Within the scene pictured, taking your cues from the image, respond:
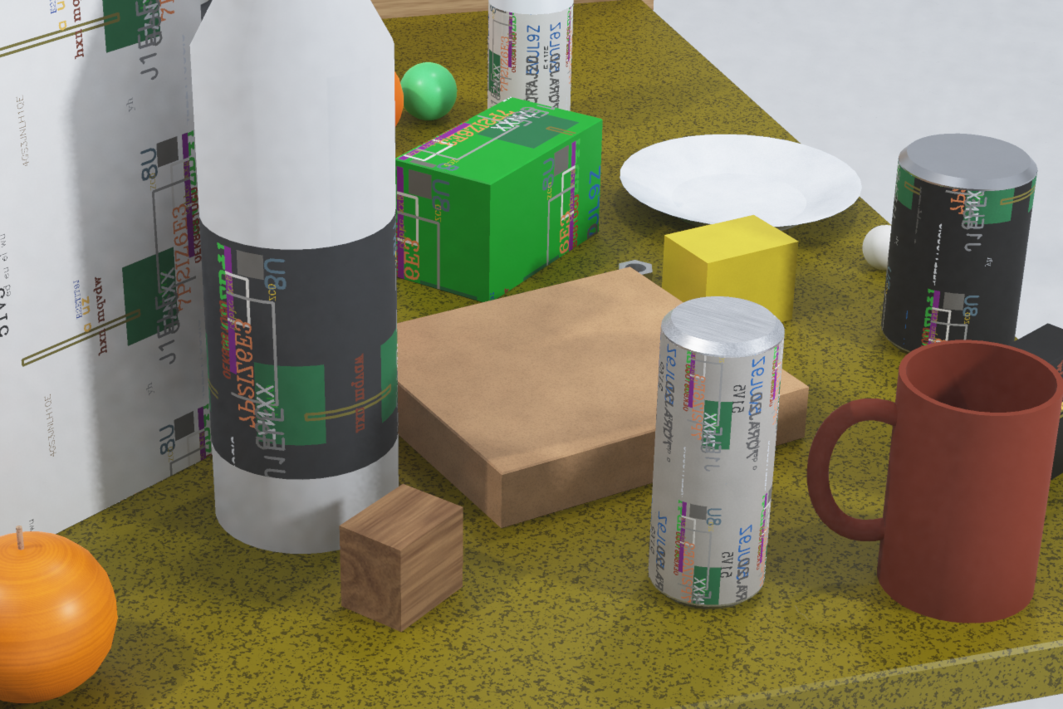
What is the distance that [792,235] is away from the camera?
4.410ft

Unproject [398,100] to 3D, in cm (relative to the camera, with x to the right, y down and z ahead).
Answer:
(-8.8, -16.8, 143.9)

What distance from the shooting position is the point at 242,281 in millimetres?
951

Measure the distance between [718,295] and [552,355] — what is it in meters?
0.125

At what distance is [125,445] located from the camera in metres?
1.037

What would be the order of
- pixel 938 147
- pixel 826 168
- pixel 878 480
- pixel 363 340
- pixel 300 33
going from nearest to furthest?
pixel 300 33 → pixel 363 340 → pixel 878 480 → pixel 938 147 → pixel 826 168

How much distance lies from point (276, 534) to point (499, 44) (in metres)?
0.524

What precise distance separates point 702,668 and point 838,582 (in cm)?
9.7

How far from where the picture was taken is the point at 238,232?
941 millimetres

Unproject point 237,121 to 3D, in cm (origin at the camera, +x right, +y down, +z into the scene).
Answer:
(-12.4, -9.8, 91.7)

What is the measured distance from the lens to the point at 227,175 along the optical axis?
93.2 cm

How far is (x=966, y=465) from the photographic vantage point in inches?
36.75

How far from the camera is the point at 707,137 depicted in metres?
1.440

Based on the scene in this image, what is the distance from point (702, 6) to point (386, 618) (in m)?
3.675

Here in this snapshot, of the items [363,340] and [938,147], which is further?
[938,147]

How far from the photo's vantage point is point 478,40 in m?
1.659

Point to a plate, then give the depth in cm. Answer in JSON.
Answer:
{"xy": [740, 180], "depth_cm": 141.1}

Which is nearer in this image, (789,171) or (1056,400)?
(1056,400)

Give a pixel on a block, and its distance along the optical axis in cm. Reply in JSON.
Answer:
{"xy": [733, 264], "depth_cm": 119.9}
